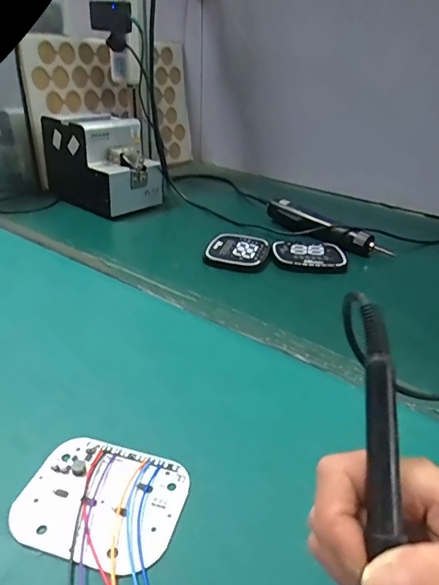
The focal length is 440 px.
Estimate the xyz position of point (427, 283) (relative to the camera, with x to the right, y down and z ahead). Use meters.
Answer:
(0.319, -0.014, 0.677)

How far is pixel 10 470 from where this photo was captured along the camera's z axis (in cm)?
31.3

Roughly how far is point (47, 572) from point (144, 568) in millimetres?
55

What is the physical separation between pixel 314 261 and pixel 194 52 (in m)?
0.708

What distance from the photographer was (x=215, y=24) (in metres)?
1.005

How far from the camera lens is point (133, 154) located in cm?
77.8

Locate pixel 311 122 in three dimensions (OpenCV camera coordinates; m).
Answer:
(0.223, -0.415, 1.074)

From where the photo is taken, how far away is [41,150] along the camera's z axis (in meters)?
0.830

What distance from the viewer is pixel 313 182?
4.288 feet

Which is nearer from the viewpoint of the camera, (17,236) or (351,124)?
(17,236)

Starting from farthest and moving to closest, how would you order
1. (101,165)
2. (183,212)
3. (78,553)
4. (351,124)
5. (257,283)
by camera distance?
(351,124) → (183,212) → (101,165) → (257,283) → (78,553)

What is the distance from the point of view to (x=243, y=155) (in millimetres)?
1165

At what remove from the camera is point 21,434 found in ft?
1.129

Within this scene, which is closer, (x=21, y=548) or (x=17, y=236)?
(x=21, y=548)

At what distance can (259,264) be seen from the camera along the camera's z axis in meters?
0.624

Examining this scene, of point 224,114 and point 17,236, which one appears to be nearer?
point 17,236

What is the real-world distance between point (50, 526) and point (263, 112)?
3.555 ft

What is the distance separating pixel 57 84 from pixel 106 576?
85.0 cm

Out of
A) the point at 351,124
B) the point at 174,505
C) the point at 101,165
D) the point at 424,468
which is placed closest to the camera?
the point at 424,468

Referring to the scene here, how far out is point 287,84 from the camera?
3.494 feet

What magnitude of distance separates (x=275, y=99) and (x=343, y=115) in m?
0.205

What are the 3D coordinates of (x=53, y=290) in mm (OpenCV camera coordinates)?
(-186, -2, 496)

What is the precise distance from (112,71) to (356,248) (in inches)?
23.75
